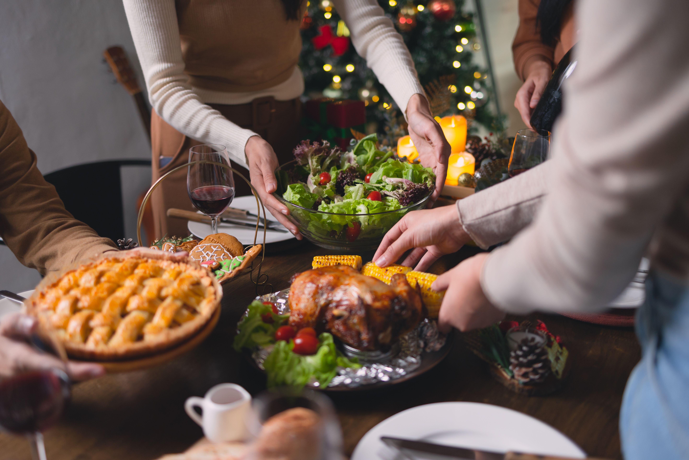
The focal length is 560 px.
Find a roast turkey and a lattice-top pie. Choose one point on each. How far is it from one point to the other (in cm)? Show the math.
Roast turkey: pixel (354, 305), depth ≈ 79.2 cm
Lattice-top pie: pixel (126, 305), depth ≈ 76.3 cm
Difference across the image ≈ 31.2 cm
Depth difference = 79.2 - 76.3 = 2.9 cm
Straight-line distance = √(difference across the image² + depth difference²) = √(31.2² + 2.9²) = 31.3 cm
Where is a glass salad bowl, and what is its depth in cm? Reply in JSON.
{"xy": [346, 226], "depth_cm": 110.4}
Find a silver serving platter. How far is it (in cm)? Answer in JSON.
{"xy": [375, 363], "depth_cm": 78.6}
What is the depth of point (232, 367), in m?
0.823
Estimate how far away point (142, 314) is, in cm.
74.2
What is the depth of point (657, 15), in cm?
47.1
